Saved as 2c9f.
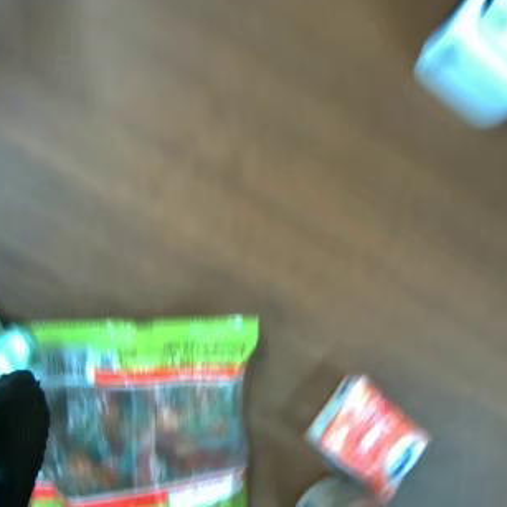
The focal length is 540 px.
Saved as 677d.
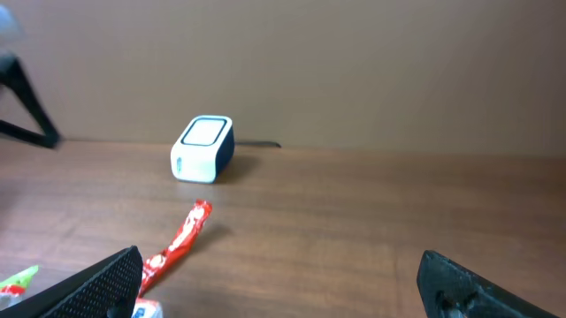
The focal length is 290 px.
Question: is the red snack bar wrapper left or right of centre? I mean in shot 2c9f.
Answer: right

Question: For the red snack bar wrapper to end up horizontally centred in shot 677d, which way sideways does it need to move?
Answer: right

